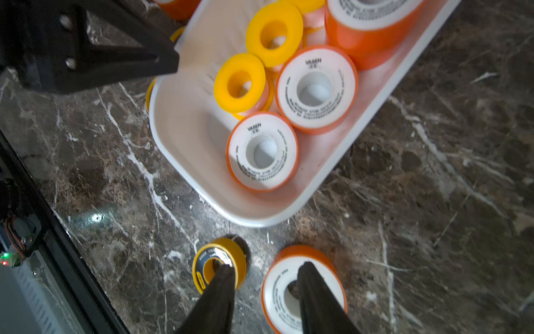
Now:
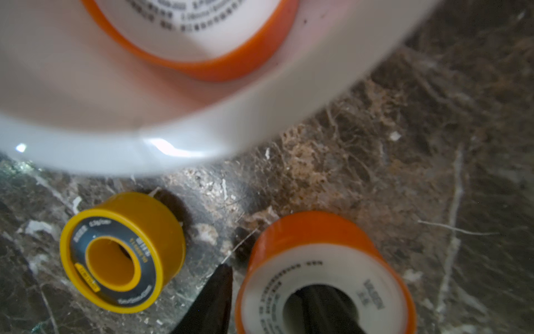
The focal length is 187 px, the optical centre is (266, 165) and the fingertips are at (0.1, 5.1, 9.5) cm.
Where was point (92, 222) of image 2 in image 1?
[209, 250]
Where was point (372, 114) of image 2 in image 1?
[335, 205]
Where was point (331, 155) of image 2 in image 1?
[318, 223]
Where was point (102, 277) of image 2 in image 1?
[207, 280]
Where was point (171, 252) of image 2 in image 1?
[241, 268]
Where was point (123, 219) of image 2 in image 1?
[223, 248]
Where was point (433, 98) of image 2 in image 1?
[361, 199]
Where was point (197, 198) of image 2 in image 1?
[255, 242]
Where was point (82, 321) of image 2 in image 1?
[182, 316]
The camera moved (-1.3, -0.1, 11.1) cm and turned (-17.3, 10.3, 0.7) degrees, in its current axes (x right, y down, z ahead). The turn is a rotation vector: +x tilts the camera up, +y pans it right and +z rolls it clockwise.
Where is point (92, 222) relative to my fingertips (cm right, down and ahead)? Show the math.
In image 1: (209, 250)
Lens distortion: small
Without the rotation = (209, 250) rotated by (17.3, -10.3, -0.7) degrees = (177, 193)
Shift in x = 177 − 92 = 85 px
Pixels from centre = 177 − 266 = -89 px
Depth = (focal length × move right − pixels from centre × move ahead) ÷ shift = (187 × (-1.3) − (-89) × 11.1) ÷ 85 = (-243.1 − (-987.9)) ÷ 85 = 744.8 ÷ 85 = 8.8 cm
Right of the camera ≈ -8.2 cm
Down from the camera ≈ 2.5 cm
From the fingertips = (right, down, depth) − fingertips = (-8.2, 2.5, 8.8) − (0.1, 5.1, 9.5) = (-8.3, -2.6, -0.7) cm
Between the fingers? no
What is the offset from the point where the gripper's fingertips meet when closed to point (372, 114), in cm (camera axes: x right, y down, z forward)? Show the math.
In image 1: (335, 205)
Lens distortion: small
Without the rotation = (335, 205) rotated by (17.3, -10.3, -0.7) degrees = (298, 147)
Shift in x = 298 − 372 = -74 px
Pixels from centre = 298 − 266 = 32 px
Depth = (focal length × move right − pixels from centre × move ahead) ÷ shift = (187 × (-1.3) − 32 × 11.1) ÷ (-74) = (-243.1 − 355.2) ÷ (-74) = -598.3 ÷ (-74) = 8.1 cm
Right of the camera = (x − centre x) × depth ÷ focal length = (372 − 266) × 8.1 ÷ 187 = 4.6 cm
Down from the camera = (y − centre y) × depth ÷ focal length = (114 − 165) × 8.1 ÷ 187 = -2.2 cm
From the fingertips = (right, down, depth) − fingertips = (4.6, -2.2, 8.1) − (0.1, 5.1, 9.5) = (4.5, -7.3, -1.4) cm
Between the fingers? no
